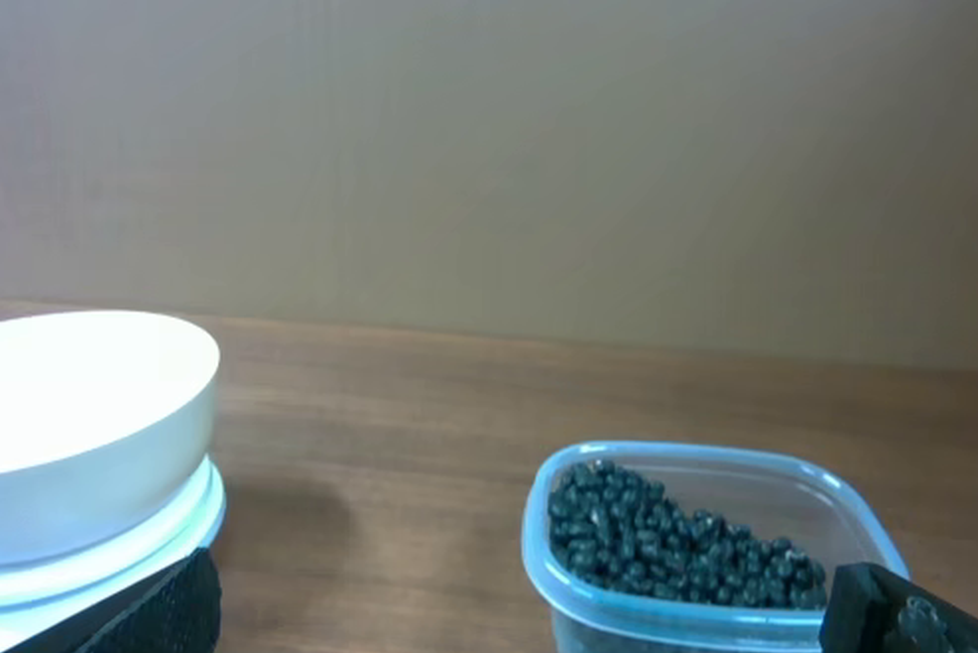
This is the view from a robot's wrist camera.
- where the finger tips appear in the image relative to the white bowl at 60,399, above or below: Below
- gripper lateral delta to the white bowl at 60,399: Left: 0.277 m
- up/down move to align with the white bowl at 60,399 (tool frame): Down: 0.106 m
